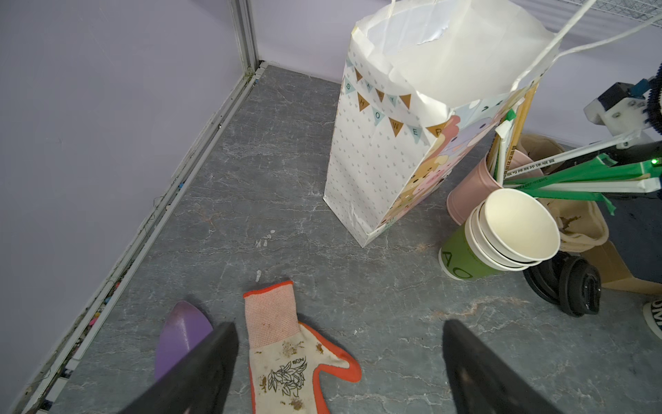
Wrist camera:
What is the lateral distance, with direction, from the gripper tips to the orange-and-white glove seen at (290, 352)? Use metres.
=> left by 0.054 m
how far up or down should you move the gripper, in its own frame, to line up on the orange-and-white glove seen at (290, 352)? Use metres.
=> down by 0.201 m
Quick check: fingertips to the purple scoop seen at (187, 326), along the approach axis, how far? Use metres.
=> 0.138 m
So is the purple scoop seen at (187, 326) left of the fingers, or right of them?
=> left
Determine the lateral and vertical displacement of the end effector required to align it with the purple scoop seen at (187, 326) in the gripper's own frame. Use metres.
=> left by 0.189 m, then down by 0.179 m
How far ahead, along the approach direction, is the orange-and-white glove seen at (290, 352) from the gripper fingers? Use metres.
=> 0.120 m
